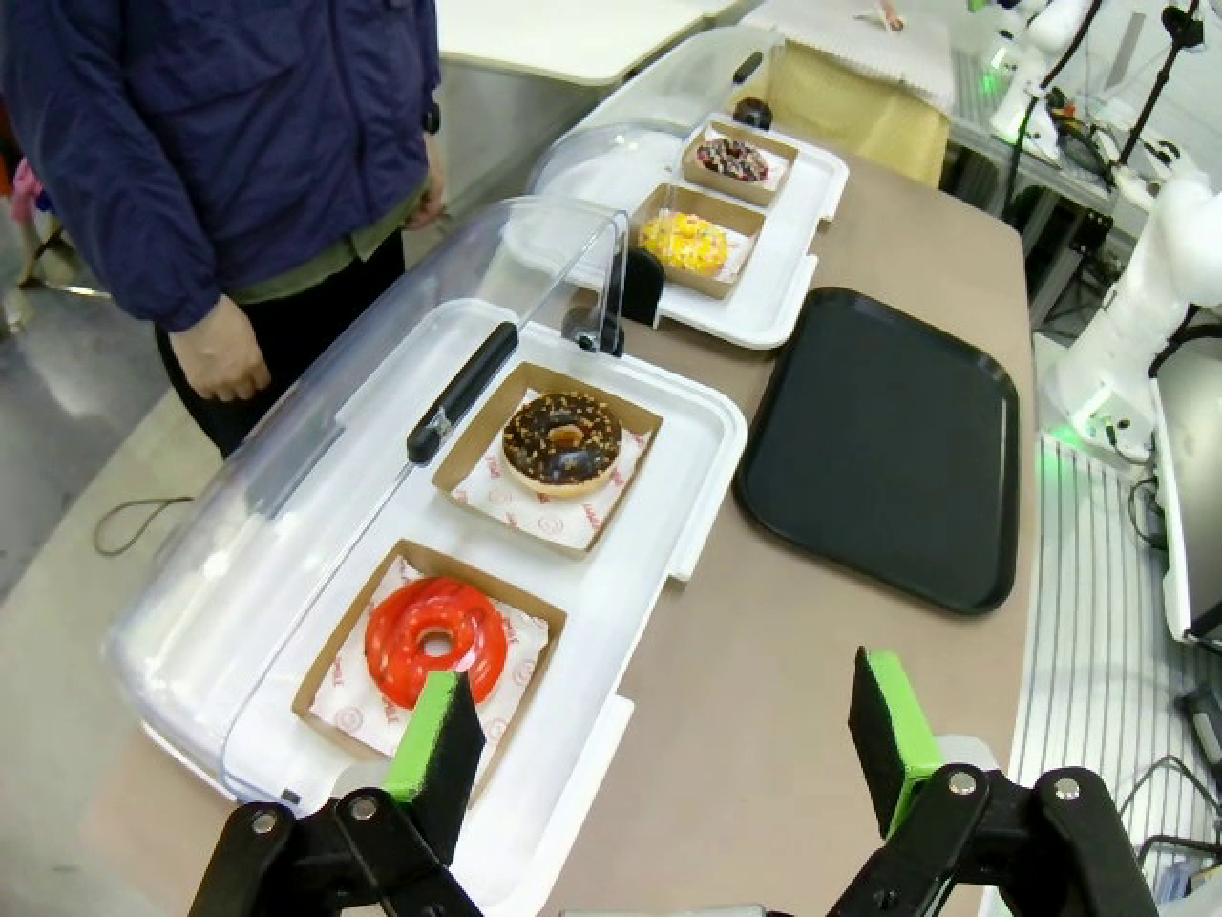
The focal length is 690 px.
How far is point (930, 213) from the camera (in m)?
0.894
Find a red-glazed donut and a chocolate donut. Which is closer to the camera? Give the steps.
Red-glazed donut: at (430, 606), depth ≈ 43.1 cm
Chocolate donut: at (562, 438), depth ≈ 53.6 cm
Depths: 43.1 < 53.6
Closer: red-glazed donut
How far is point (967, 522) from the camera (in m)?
0.571
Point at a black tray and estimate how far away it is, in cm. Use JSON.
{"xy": [881, 467], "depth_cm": 59.2}
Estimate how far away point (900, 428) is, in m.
0.622
